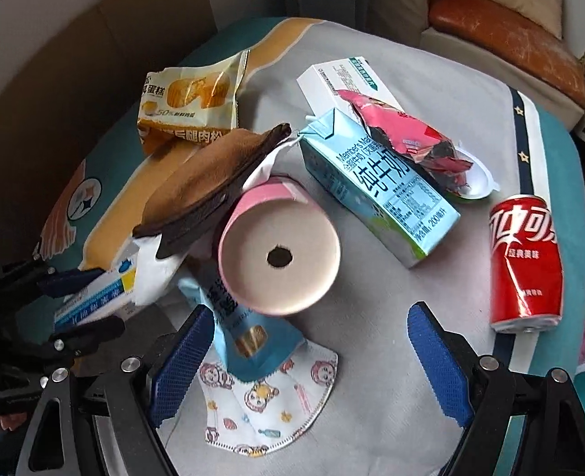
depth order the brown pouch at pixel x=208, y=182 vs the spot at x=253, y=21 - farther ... The spot at x=253, y=21
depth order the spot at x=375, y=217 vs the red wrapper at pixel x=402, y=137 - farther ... The spot at x=375, y=217
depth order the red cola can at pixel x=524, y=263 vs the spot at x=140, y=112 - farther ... The spot at x=140, y=112
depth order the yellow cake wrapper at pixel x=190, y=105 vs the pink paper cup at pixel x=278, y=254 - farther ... The yellow cake wrapper
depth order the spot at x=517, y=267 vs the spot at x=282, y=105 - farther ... The spot at x=282, y=105
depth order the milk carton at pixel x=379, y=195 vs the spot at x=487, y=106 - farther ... The spot at x=487, y=106
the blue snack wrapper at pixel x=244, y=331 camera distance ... 15 cm
